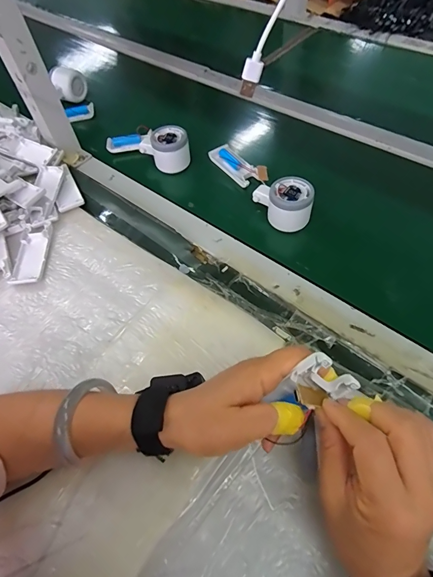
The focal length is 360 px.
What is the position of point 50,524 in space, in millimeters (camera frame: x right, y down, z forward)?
(-144, 205, 310)

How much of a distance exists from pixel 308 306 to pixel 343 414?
198 millimetres

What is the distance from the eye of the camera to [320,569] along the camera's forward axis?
0.29 metres

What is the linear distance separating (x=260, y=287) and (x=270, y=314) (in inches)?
1.68

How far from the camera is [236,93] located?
28.29 inches

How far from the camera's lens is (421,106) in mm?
722

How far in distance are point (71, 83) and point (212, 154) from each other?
13.53 inches

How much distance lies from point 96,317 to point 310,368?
10.73 inches

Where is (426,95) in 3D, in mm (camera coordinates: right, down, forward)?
(420, -386, 716)

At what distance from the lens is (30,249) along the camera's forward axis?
497mm

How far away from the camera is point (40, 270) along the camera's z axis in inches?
18.76

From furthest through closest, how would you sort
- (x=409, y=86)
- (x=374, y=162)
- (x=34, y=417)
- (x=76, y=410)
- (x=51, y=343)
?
(x=409, y=86) > (x=374, y=162) > (x=51, y=343) > (x=34, y=417) > (x=76, y=410)

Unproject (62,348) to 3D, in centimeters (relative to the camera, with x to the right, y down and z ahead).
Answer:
(-17.8, 6.9, 41.5)

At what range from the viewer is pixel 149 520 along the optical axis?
31.5cm

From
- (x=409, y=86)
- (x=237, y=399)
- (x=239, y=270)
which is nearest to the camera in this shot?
(x=237, y=399)

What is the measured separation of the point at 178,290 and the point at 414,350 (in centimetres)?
27.3

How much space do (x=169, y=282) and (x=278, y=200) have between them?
7.01 inches

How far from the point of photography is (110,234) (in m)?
0.52

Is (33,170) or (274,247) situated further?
(33,170)

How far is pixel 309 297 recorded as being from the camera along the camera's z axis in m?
0.43

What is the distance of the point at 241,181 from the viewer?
56.0 centimetres

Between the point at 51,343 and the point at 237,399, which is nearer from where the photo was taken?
the point at 237,399

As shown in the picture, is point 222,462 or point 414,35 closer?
point 222,462
